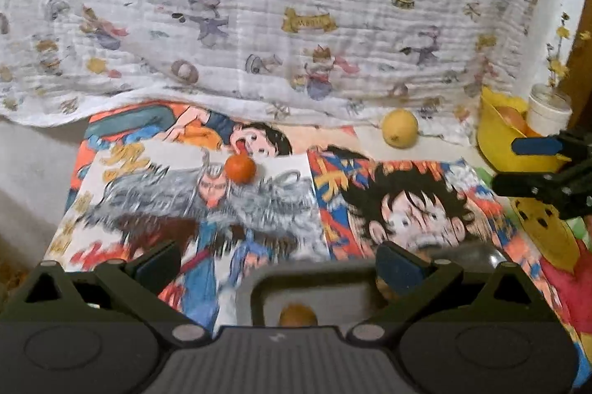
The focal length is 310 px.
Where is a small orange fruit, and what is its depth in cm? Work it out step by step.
Location: (239, 166)
Edge pixels: (225, 169), (256, 169)
Size in pixels = 256 − 225 = 31 px
True size ≈ 3.3 cm
Depth = focal length × true size ÷ size in pixels = 310 × 3.3 ÷ 31 = 33.0 cm
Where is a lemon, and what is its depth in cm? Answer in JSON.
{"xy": [398, 125], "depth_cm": 41.7}
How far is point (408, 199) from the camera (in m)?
0.348
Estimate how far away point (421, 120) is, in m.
0.482
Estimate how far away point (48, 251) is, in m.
0.198
